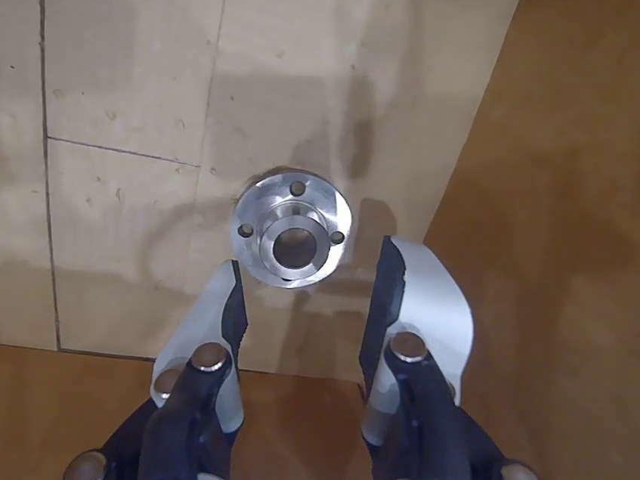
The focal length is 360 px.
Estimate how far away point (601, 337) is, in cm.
9.1
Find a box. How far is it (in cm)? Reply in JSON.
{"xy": [598, 147], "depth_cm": 9.9}
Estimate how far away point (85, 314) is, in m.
0.18
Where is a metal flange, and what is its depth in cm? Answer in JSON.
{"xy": [292, 236], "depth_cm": 16.8}
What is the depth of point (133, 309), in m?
0.18
